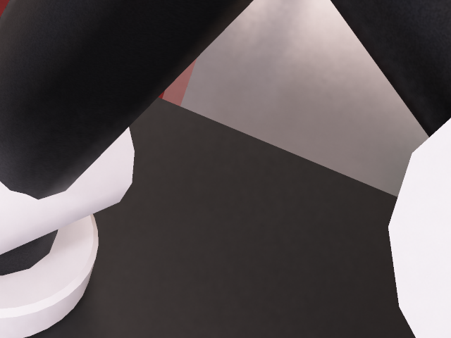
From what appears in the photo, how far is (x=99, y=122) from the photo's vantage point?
350mm

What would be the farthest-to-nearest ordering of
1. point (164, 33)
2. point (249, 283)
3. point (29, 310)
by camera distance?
point (249, 283) > point (29, 310) > point (164, 33)

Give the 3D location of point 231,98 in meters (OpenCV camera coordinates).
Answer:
(0.015, -0.172, 1.880)

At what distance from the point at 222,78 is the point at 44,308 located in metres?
1.484

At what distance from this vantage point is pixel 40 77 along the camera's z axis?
1.080 feet

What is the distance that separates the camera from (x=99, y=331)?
51.5 centimetres

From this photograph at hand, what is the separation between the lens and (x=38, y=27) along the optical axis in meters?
0.313

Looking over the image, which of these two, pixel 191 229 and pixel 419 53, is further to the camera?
pixel 191 229

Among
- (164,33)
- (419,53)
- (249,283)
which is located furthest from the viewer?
(249,283)

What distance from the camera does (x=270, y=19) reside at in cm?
218.9

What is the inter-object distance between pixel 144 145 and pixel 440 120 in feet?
1.530

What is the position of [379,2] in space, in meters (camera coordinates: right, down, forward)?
(0.040, -0.043, 0.201)

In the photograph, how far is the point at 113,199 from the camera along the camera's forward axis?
48.4cm

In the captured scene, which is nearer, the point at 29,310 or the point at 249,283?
the point at 29,310

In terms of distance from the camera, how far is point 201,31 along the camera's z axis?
0.294 metres

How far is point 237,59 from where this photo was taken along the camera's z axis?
6.570 feet

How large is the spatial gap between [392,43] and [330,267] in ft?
1.416

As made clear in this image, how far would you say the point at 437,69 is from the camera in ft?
0.643

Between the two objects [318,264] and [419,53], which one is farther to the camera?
[318,264]

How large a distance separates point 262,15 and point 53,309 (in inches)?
70.73

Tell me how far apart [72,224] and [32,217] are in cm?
9.7

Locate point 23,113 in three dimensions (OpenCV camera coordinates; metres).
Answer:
(-0.092, -0.025, 0.352)

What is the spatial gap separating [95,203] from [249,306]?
0.524 feet
